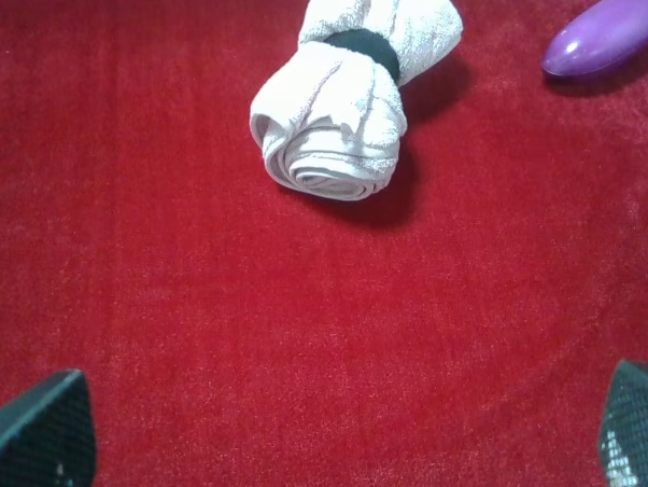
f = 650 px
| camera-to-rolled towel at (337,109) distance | 36 centimeters. |
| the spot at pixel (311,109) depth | 37 centimeters. |
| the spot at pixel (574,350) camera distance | 36 centimeters. |
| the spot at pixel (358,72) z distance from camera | 38 centimeters. |
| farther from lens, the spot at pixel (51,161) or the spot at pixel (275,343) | The spot at pixel (51,161). |
